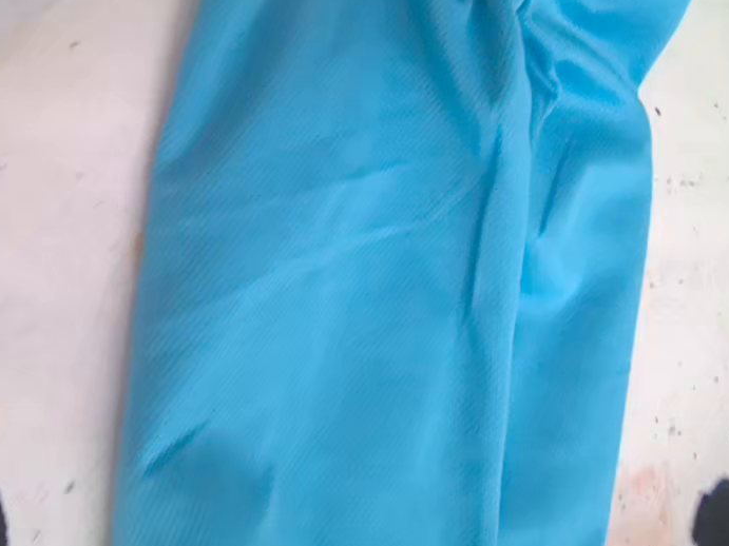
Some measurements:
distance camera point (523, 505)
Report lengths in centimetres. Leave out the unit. 27.7
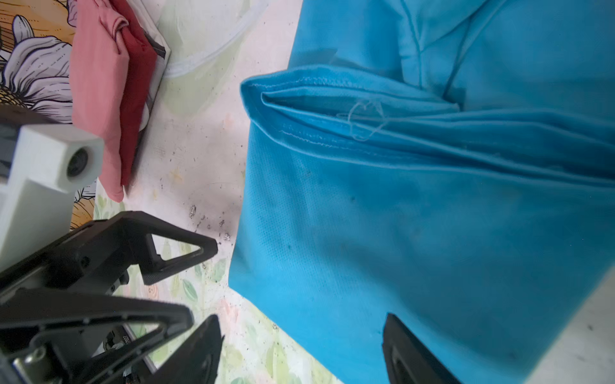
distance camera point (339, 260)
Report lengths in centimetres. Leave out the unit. 12.7
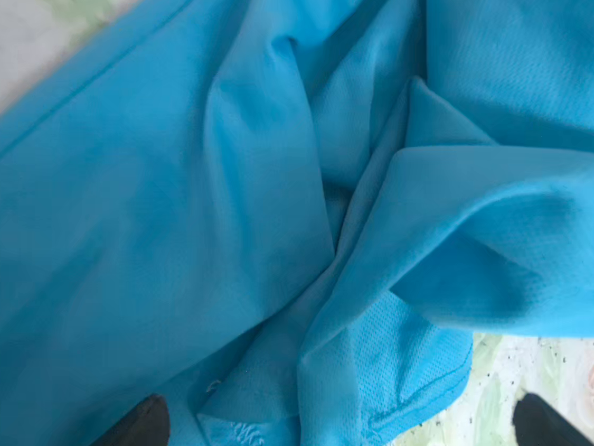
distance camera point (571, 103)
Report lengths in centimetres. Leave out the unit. 9.8
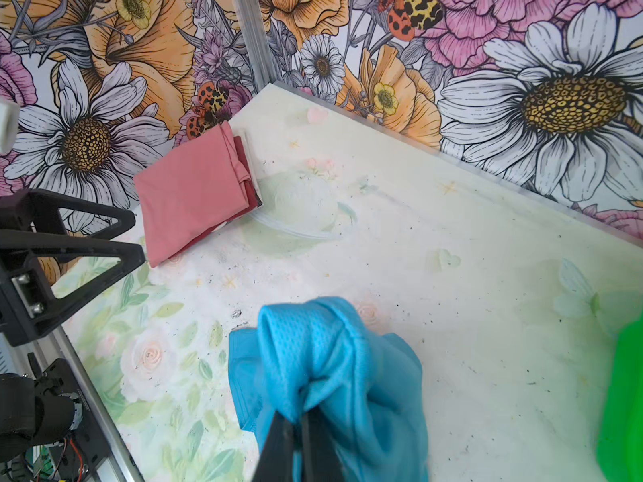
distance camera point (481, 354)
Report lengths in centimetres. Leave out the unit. 38.9
